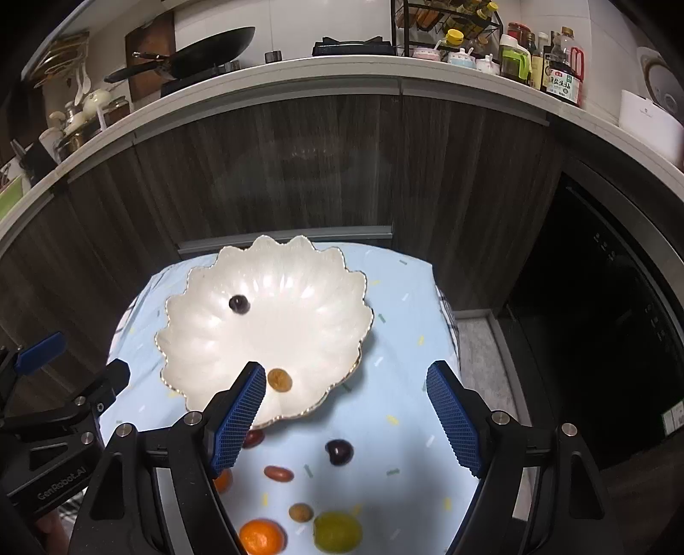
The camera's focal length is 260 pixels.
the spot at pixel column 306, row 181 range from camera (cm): 51.9
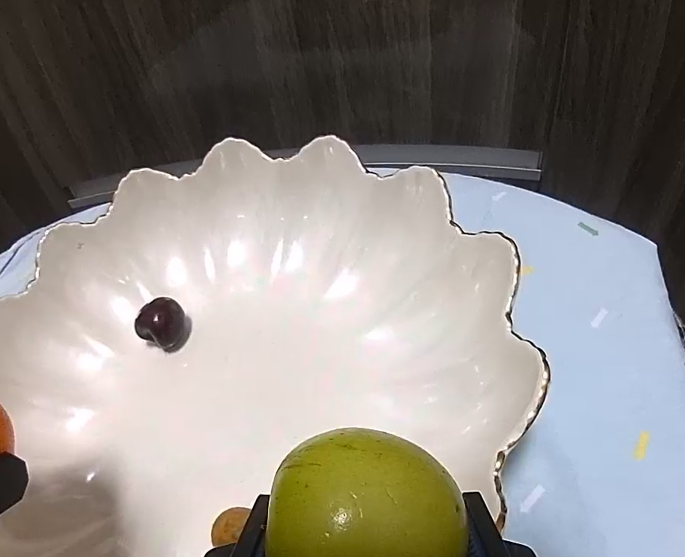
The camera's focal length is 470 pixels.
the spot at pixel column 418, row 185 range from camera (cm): 23.7
